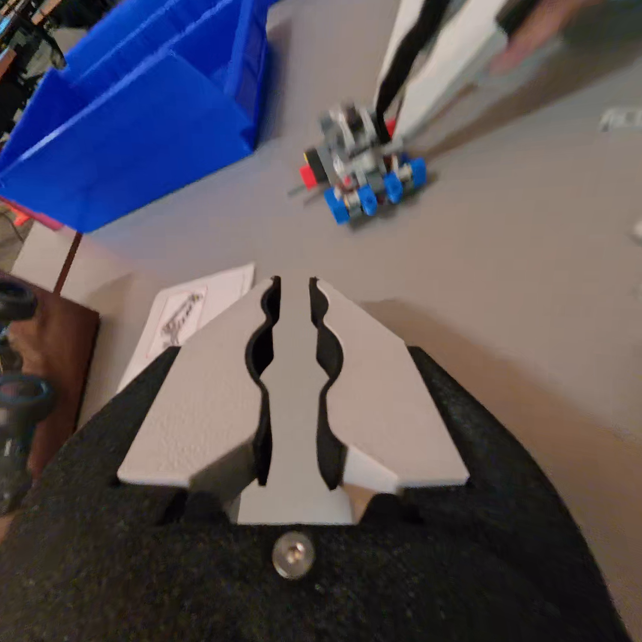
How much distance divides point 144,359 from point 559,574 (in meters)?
0.265

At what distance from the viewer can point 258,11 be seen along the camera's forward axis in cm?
33.5

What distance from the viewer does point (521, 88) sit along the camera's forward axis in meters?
0.216

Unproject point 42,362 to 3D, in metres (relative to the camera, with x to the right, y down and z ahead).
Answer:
(-0.225, 0.032, 0.260)

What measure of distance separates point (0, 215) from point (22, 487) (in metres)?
3.641

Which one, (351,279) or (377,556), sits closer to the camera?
(377,556)

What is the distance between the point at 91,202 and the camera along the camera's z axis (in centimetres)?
36.2

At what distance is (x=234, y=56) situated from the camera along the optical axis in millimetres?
296

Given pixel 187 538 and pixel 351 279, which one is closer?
pixel 187 538

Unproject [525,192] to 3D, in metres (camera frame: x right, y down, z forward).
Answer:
(0.105, -0.068, 0.189)

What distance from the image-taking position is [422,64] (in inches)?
8.99

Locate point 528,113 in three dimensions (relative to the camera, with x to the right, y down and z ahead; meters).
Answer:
(0.117, -0.120, 0.207)

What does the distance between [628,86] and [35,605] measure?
289mm

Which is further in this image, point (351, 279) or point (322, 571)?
point (351, 279)

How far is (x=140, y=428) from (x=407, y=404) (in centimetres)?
5.9

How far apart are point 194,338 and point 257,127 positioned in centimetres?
30.5

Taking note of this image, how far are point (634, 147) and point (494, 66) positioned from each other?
7.7 centimetres

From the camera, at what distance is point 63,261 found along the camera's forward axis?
414 mm

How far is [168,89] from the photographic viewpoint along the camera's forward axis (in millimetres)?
250

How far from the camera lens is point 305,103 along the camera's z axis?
0.311 meters

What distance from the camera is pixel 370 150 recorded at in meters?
0.195
